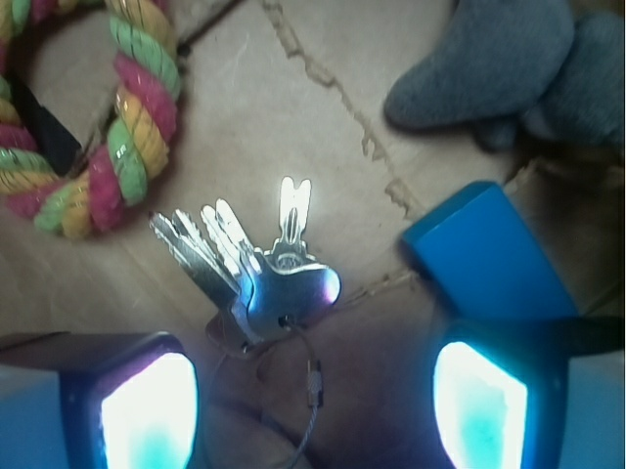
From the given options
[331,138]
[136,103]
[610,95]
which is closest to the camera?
[610,95]

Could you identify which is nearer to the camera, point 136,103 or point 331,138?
point 136,103

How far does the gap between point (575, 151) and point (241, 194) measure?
0.102 metres

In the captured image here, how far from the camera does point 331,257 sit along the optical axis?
114 millimetres

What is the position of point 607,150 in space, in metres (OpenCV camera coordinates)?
(0.072, -0.021, 0.067)

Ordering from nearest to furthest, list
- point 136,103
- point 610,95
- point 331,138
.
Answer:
1. point 610,95
2. point 136,103
3. point 331,138

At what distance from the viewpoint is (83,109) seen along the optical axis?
4.02 inches

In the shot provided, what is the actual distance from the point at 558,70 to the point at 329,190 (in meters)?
0.069

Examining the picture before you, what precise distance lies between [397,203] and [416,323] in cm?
4.4

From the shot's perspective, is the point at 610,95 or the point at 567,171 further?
the point at 567,171

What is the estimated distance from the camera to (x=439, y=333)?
0.376ft

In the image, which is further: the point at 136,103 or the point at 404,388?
the point at 404,388

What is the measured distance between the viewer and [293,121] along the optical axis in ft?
0.349

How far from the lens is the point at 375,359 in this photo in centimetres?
11.7

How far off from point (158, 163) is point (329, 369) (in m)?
0.091

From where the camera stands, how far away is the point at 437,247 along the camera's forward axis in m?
0.093

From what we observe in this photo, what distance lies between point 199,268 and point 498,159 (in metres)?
0.109

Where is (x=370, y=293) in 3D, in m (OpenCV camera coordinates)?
(0.026, 0.019, 0.114)

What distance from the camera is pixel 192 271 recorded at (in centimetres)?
11.4

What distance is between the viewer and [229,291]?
11.3 cm

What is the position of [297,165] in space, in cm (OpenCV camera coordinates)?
(0.0, -2.5, 10.9)

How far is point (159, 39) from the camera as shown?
0.277 feet

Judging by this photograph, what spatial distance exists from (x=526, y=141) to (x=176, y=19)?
0.378 ft
